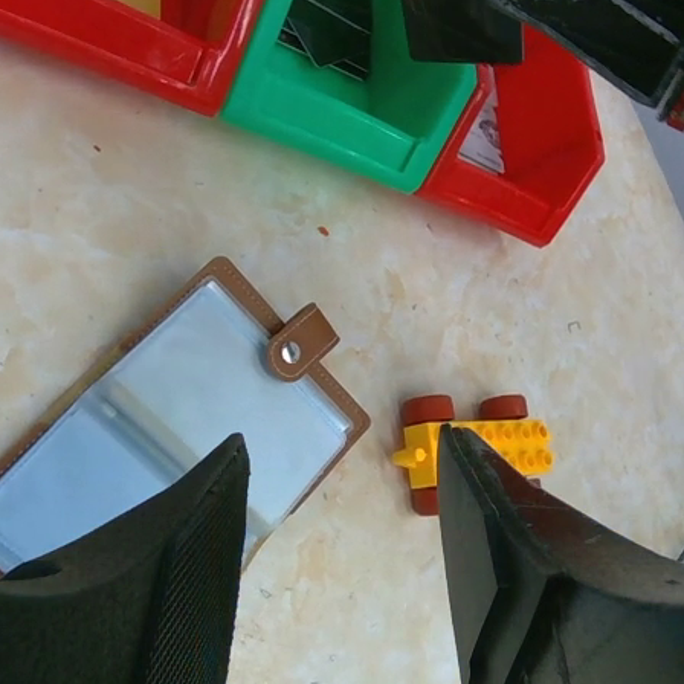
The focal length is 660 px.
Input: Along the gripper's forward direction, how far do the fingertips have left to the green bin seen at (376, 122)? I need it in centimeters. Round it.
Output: roughly 23cm
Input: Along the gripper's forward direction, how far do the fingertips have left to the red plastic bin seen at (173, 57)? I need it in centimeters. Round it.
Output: roughly 20cm
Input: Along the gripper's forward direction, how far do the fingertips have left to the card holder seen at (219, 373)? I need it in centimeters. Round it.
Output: roughly 9cm
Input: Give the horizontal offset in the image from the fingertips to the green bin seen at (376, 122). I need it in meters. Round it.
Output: right by 0.01m
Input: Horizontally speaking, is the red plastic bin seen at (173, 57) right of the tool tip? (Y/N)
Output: N
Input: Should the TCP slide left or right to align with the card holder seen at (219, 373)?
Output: left
